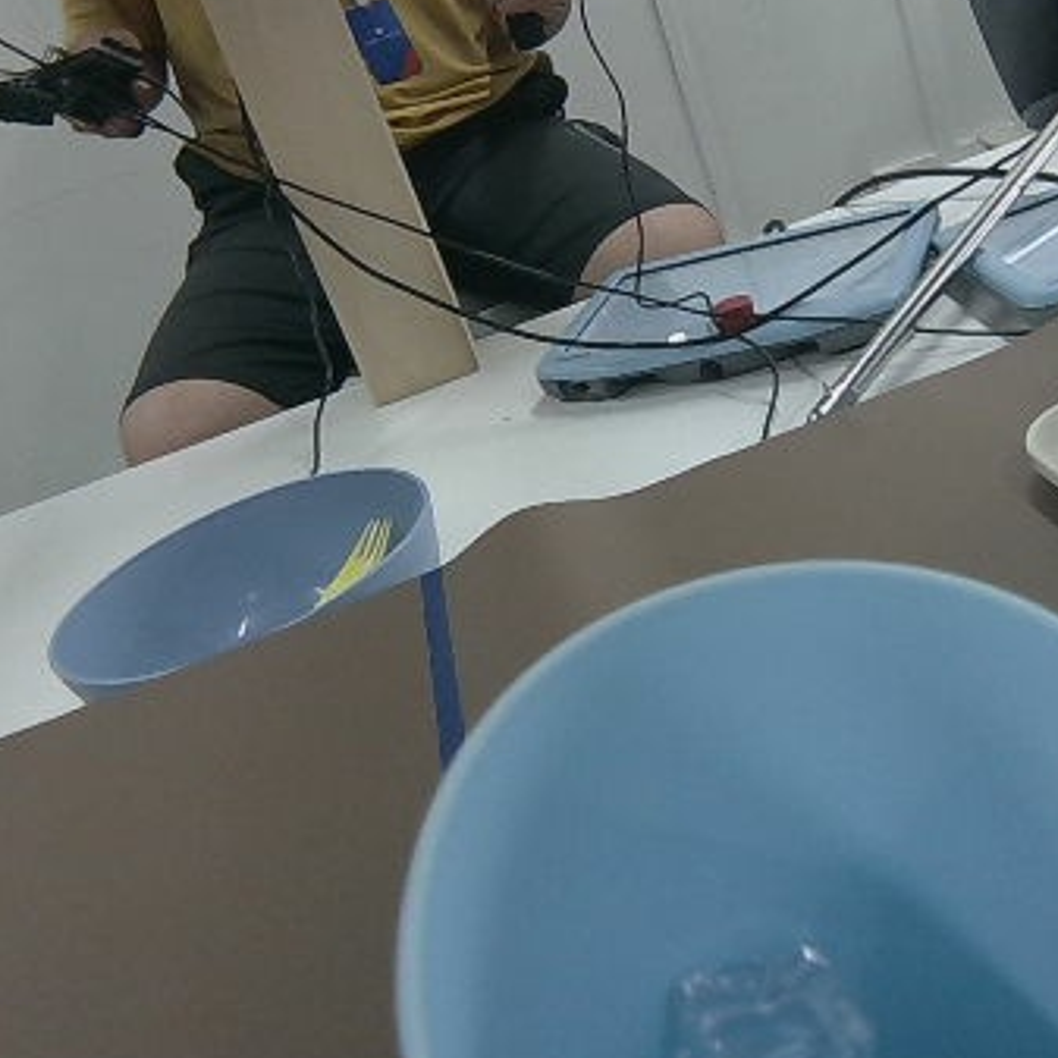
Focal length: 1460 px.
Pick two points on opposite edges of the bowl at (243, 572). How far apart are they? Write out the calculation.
Physical size ≈ 19.6 cm
Edges: (48, 650), (427, 498)
Size in the image = √((427 − 48)² + (650 − 498)²) = 408 px
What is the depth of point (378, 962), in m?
0.422
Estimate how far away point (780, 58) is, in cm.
255.7
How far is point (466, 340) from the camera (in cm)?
122.6
